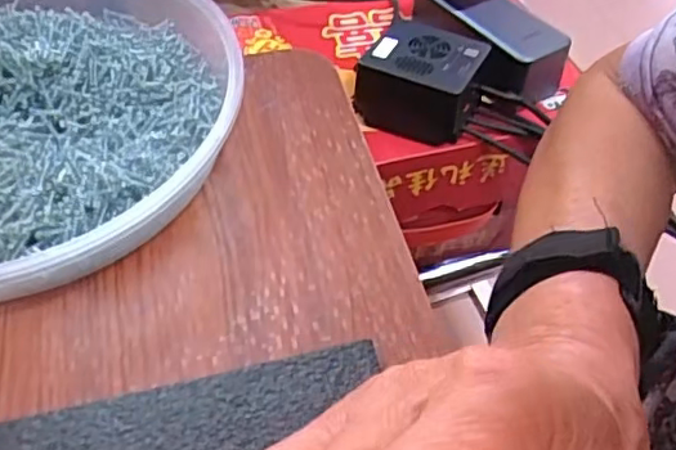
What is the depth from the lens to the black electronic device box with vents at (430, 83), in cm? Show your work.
Edge pixels: (357, 62), (473, 100)
Real span across the line of sight ≈ 8.9 cm
Span in pixels = √((473 − 357)² + (100 − 62)²) = 122 px
Focal length ≈ 710 px
Depth = focal length × real span ÷ span in pixels = 710 × 8.9 ÷ 122 = 51.8 cm
